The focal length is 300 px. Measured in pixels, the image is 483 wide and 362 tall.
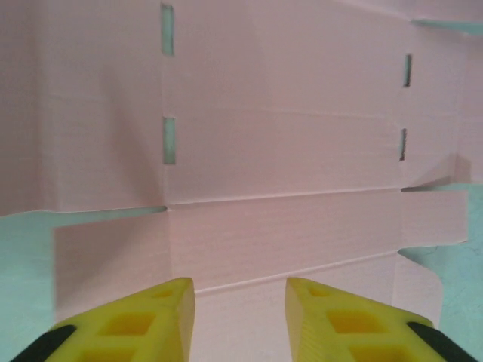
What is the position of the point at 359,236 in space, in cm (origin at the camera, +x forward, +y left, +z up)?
(17.6, -7.3, -3.2)

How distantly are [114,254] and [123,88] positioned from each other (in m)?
0.07

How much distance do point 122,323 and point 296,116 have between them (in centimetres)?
11.9

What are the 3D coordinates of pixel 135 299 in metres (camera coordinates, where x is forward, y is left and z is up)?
(0.075, 0.026, -0.030)

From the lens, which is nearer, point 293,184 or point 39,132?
point 39,132

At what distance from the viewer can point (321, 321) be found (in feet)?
0.21

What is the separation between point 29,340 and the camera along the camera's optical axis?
4.34 inches

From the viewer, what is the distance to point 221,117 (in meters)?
0.13

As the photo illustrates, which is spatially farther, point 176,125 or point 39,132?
point 176,125

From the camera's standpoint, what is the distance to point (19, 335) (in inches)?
4.28

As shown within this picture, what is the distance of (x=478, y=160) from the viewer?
0.22m

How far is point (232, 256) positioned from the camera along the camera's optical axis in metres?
0.14

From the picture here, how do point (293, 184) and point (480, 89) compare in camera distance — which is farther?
point (480, 89)

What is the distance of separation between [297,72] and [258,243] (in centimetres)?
8.8

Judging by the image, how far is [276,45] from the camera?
141 mm

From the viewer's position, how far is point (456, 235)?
0.714 ft

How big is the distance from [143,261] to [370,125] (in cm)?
14.3
